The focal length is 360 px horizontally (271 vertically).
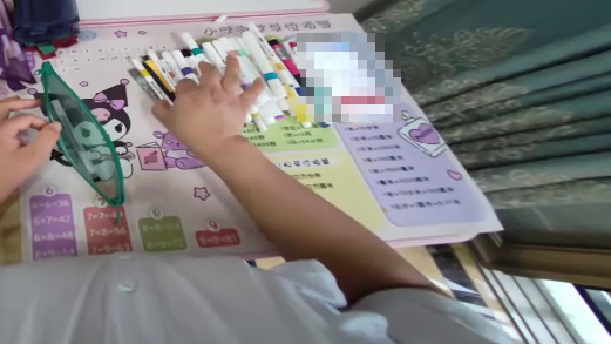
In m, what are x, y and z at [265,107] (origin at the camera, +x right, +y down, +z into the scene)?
(-0.029, -0.094, 0.500)

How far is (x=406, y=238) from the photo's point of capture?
0.604 meters

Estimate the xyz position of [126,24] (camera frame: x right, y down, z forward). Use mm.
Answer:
(-203, -266, 472)

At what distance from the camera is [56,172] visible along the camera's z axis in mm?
385

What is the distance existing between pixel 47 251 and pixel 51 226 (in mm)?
32

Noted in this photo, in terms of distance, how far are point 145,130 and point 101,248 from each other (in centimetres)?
18.3

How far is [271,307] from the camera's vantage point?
27.8 centimetres

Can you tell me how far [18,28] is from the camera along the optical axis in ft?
1.084

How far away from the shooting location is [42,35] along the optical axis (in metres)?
0.335

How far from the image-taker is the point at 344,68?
618mm

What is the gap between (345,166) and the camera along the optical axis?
1.904 feet

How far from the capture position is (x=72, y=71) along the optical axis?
1.359 feet

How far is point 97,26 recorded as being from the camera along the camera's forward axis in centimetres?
44.9

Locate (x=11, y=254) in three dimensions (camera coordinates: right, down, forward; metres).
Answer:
(-0.268, 0.137, 0.346)
